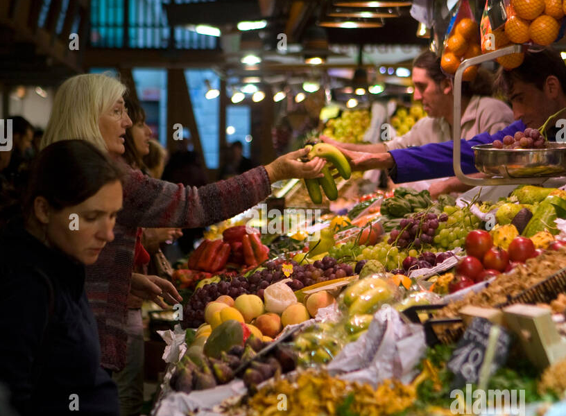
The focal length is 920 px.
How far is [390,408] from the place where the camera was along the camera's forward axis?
6.79 ft

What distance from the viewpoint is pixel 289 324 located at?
367cm

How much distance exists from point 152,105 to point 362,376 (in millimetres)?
23147

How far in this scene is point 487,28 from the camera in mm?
3978

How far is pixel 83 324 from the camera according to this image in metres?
2.49

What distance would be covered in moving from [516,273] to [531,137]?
120 cm

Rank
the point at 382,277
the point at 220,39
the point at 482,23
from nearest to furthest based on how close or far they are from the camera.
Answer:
1. the point at 382,277
2. the point at 482,23
3. the point at 220,39

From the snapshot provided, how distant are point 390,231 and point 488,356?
2.60 m

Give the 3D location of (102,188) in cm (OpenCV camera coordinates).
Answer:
(-47, -5, 243)

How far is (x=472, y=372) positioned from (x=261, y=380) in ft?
2.33

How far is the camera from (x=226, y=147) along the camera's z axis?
2198 centimetres

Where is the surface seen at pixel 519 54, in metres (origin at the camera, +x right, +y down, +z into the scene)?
(0.99, -0.64, 3.92)

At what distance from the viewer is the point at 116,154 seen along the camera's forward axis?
3737mm

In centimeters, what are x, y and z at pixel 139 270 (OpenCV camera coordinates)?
(-75, 33, 479)

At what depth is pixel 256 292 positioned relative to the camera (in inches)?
166

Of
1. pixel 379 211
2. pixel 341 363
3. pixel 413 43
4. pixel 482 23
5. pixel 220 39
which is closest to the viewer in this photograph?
pixel 341 363

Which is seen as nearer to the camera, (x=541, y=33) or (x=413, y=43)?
(x=541, y=33)

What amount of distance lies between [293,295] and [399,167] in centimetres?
130

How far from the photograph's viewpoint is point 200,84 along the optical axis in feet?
81.0

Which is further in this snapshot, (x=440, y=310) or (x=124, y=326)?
(x=124, y=326)

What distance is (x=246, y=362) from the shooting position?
276 cm

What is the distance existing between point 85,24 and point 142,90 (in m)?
6.75

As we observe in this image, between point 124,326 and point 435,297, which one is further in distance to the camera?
point 124,326
